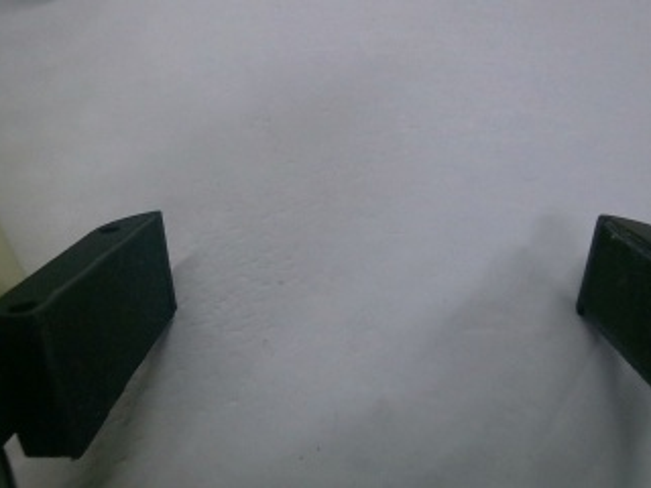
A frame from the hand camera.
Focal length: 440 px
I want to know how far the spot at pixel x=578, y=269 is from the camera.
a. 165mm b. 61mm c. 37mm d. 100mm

d.

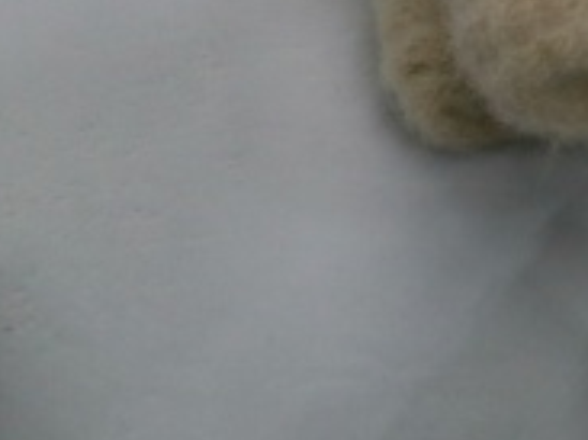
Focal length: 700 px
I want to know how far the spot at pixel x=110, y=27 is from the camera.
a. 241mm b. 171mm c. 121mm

c.

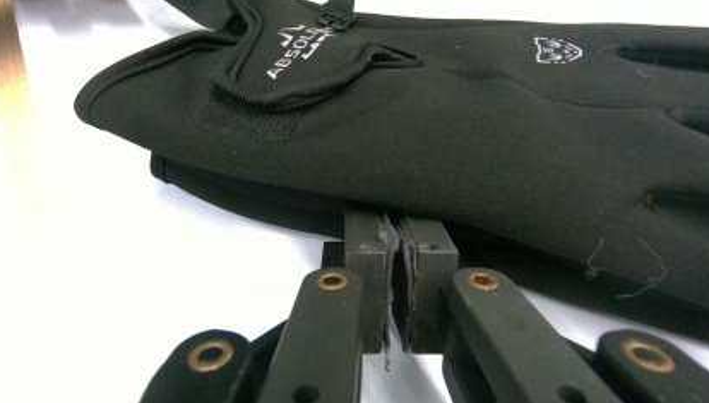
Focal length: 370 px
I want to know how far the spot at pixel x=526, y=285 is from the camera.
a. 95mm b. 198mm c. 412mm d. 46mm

a.

